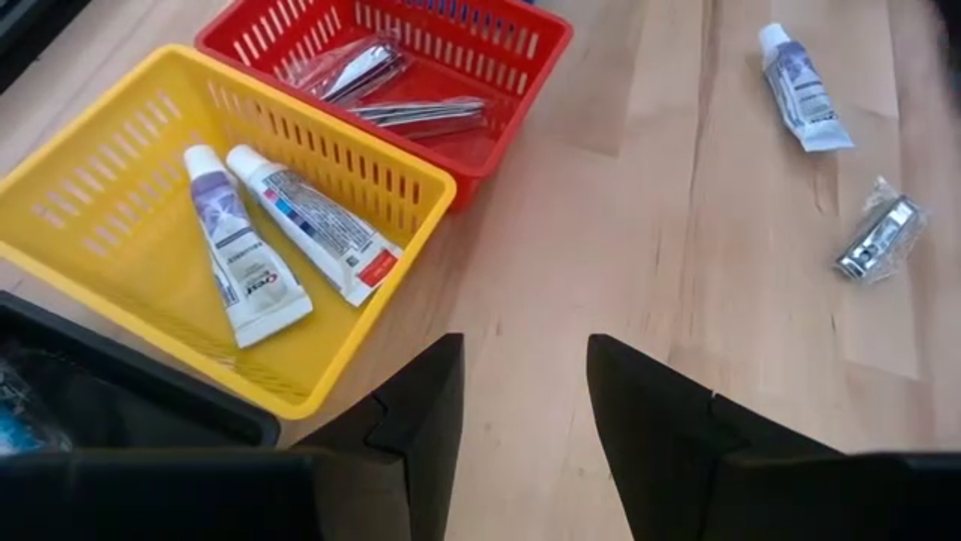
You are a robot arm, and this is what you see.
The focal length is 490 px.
Does the gripper lie to the left of the tube? Yes or no?
yes
Getting the tube to the yellow basket at <90, 226> means moving it which way on screen, right or left?
left
Do the gripper's fingertips sit within 0.36 meters of the silvery packet, measured in a straight line? Yes or no?
yes
To get the tube onto the yellow basket at <90, 226>, is the required image direction down or up?
down
